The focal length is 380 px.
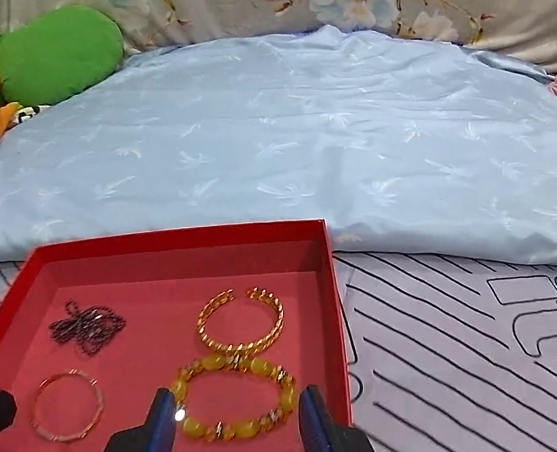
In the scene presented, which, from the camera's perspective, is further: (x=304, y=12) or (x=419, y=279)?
(x=304, y=12)

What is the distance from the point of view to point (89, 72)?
795 mm

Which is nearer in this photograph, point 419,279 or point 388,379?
point 388,379

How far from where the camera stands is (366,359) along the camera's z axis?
0.222 metres

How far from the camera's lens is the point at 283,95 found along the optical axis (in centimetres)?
54.3

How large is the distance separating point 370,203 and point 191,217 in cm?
14.6

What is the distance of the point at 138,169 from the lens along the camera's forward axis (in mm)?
388

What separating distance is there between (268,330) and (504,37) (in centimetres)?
102.0

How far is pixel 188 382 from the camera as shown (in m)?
0.215

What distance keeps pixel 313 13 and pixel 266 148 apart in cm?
68.5

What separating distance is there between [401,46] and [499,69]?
10.26 inches

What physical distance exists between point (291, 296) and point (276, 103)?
12.95 inches

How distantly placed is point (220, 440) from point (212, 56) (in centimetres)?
83.9

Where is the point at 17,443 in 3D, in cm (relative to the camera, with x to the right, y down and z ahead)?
(-17.3, 13.6, 17.5)

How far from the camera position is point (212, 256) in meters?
0.280

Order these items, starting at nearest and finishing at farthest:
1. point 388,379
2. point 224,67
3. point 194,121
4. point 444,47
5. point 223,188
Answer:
point 388,379 → point 223,188 → point 194,121 → point 224,67 → point 444,47

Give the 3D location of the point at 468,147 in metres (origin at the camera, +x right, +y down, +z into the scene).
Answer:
(0.222, -0.102, 0.401)

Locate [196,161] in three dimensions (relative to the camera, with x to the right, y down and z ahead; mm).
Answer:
(-84, -70, 388)

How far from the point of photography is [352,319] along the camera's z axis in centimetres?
24.8

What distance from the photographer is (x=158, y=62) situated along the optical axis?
843 millimetres

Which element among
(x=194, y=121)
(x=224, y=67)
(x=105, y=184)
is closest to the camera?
(x=105, y=184)

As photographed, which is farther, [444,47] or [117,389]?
[444,47]

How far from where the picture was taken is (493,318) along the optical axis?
9.49 inches
